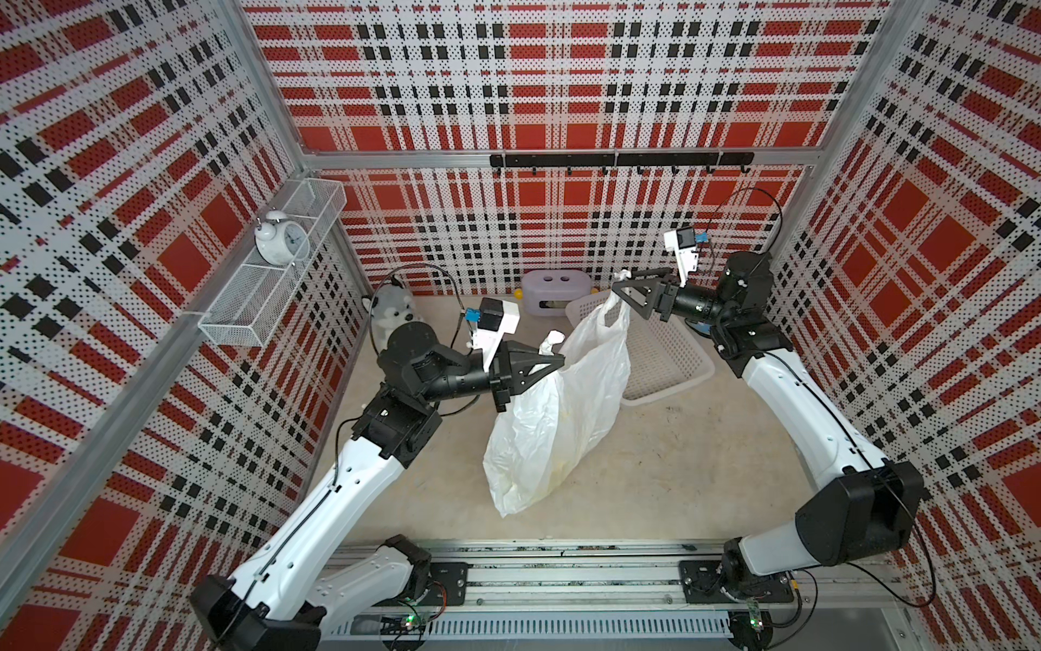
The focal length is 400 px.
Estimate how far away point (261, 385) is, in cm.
79.9
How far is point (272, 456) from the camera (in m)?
0.829
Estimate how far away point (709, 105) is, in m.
0.845
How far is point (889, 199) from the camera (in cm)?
76.7
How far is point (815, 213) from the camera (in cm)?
97.6
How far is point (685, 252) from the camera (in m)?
0.630
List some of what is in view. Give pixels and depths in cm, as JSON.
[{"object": "white wire mesh shelf", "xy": [246, 312], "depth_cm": 69.2}, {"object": "metal base rail", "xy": [558, 595], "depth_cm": 74.3}, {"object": "white alarm clock", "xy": [281, 241], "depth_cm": 70.8}]
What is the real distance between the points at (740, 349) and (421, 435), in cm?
45.0
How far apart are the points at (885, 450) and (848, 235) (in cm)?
45.4
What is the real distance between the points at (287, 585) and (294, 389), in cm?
61.9
